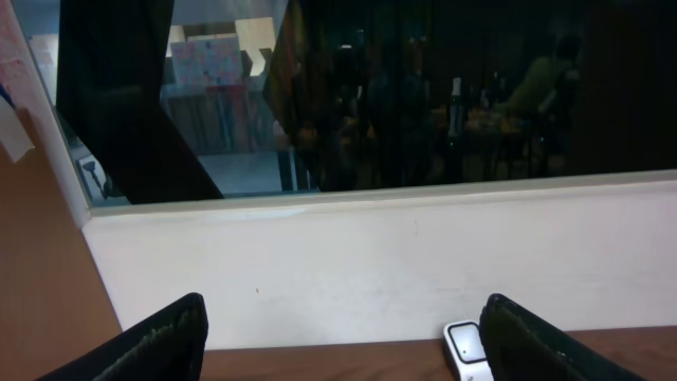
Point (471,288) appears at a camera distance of 0.775 m.
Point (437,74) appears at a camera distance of 0.651 m.
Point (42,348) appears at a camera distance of 0.616 m.
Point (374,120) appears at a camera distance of 0.682 m.
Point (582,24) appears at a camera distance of 0.619 m.
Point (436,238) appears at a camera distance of 0.729 m.
